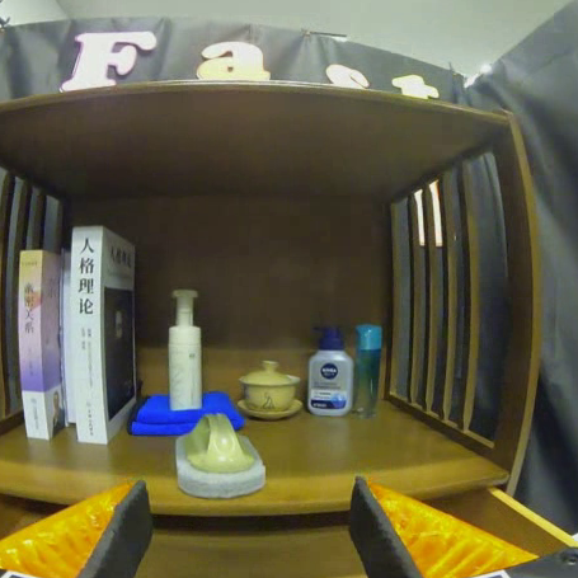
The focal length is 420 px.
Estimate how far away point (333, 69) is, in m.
1.077
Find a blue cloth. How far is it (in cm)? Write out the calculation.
Pixel: (161, 419)
Endpoints: (135, 416), (239, 411)
Apparent size = √((239 − 135)² + (416 − 411)²) = 104 px
Real size ≈ 12.6 cm
Distance = focal length × real size / apparent size = 420 × 12.6 / 104 = 50.9 cm
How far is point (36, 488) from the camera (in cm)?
29.1
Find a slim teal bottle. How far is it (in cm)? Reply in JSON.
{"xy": [370, 337], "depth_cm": 53.9}
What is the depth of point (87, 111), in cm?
31.4
